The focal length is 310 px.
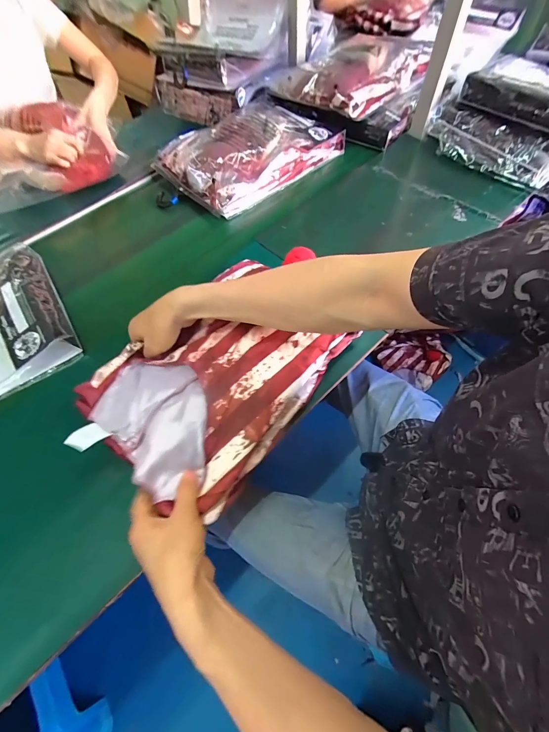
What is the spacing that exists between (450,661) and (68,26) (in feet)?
4.75

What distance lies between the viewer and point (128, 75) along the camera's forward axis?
1.79 meters

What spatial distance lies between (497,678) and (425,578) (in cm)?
9.6

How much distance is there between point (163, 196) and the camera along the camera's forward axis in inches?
29.79

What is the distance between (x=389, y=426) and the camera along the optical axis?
0.61 m

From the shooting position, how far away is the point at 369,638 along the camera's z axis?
46.1 cm

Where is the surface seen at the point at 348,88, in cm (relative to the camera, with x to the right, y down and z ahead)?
(17.8, -66.4, 73.4)

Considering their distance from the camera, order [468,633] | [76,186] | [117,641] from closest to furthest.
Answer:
1. [468,633]
2. [76,186]
3. [117,641]

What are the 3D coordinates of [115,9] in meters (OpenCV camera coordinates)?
(-0.748, -1.682, 1.445)

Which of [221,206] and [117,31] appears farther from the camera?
[117,31]

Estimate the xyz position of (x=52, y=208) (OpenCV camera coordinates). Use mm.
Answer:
(-577, -410, 797)

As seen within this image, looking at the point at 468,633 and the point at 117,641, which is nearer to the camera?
the point at 468,633

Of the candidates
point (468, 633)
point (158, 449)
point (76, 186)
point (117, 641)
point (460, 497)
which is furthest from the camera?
point (117, 641)

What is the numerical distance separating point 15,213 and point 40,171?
12.2cm

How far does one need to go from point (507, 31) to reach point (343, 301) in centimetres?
133.4

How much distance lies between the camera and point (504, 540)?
21.1 centimetres

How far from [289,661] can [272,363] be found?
297 millimetres

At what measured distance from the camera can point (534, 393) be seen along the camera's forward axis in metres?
0.20

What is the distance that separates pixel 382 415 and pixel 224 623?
0.46 metres

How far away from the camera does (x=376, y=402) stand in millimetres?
658

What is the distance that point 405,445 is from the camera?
22.09 inches

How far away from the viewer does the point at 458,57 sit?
1.00 meters

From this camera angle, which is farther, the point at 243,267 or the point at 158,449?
the point at 243,267
